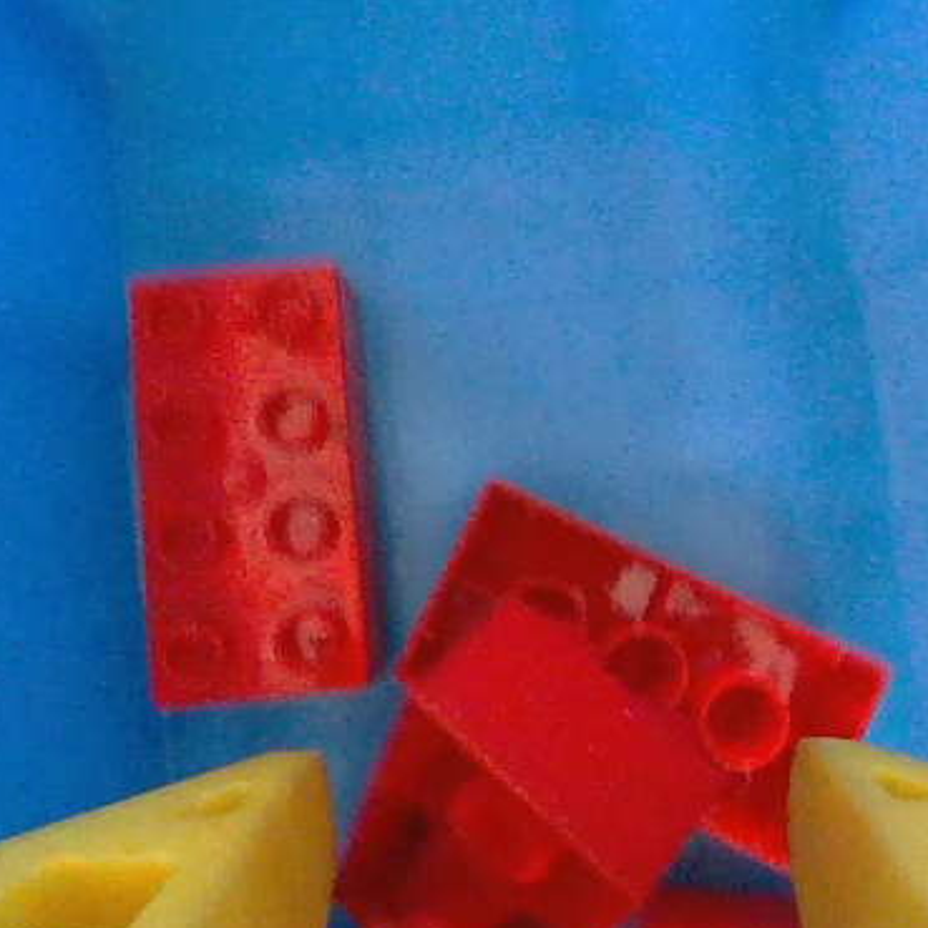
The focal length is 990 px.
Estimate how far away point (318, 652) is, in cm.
14.5
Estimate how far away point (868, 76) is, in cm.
15.0
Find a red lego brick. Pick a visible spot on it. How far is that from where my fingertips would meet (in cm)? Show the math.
Where the fingertips would meet: pixel (562, 793), depth: about 9.3 cm
Red lego brick: pixel (250, 383), depth: about 14.7 cm
Forward = object depth - fingertip depth = 14.7 - 9.3 = 5.4 cm
Right of the fingertips: about -4.6 cm
Down from the fingertips: about -4.1 cm
Straight-line distance = sqrt(forward^2 + right^2 + down^2) = sqrt(5.4^2 + (-4.6)^2 + (-4.1)^2) = 8.2 cm
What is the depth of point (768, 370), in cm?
16.7
